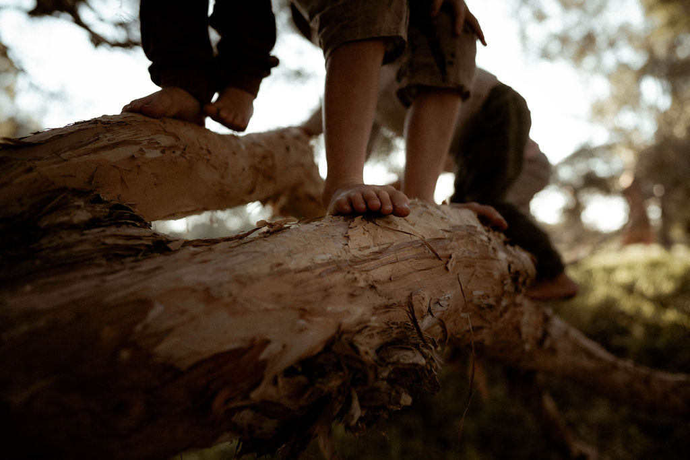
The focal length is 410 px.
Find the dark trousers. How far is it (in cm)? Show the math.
Position in the image: (501, 170)
Edge pixels: (489, 93), (538, 277)
Apparent size = √((538 - 489)² + (277 - 93)²) = 190 px
Physical size ≈ 30.0 cm
Distance from the camera = focal length × physical size / apparent size = 410 × 30.0 / 190 = 64.7 cm
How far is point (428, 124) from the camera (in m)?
0.52
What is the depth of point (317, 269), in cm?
30.6
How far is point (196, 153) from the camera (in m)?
0.49
